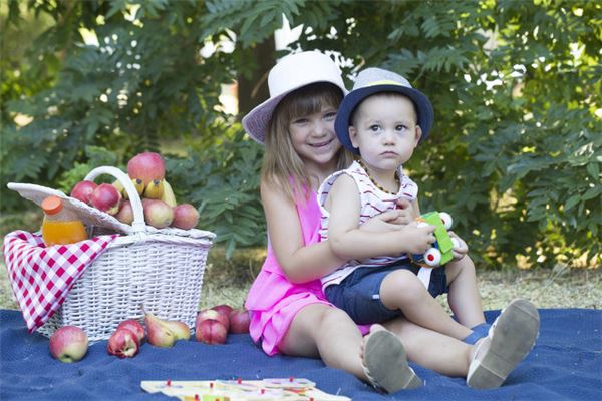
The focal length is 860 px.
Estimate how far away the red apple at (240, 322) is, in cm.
348.4
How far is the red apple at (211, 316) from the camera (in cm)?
336.3
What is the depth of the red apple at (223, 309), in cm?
356.2
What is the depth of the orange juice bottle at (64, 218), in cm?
314.8
